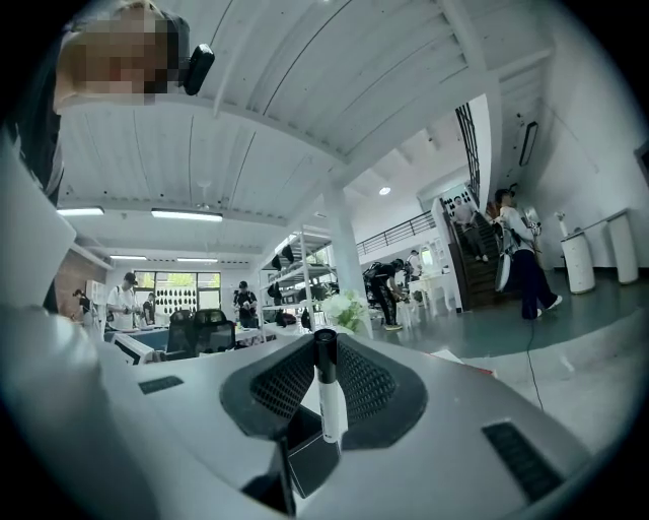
Prompt: How far would I have to move to get from point x=290, y=297 to point x=211, y=237 in a straight line? In feet, please.
Response: 9.1

Prompt: Which lies at a shorter distance from the camera: point x=272, y=295 or point x=385, y=208?
Response: point x=272, y=295

Prompt: Where along the depth axis is point x=217, y=305, counting from the camera? In feet, please.
Response: 16.3

Prompt: How much is the distance from point x=403, y=244 to point x=385, y=208? In feet, please.
Response: 6.7

Prompt: Along the viewing direction, how far away is point x=403, y=244? In feet, please.
Response: 19.8

Prompt: What distance separates point x=457, y=329 from point x=217, y=305? In feet, please.
Response: 22.4

Prompt: Find how much deeper point x=211, y=237 is than point x=457, y=329 in this image. In feet, please.
Response: 5.8

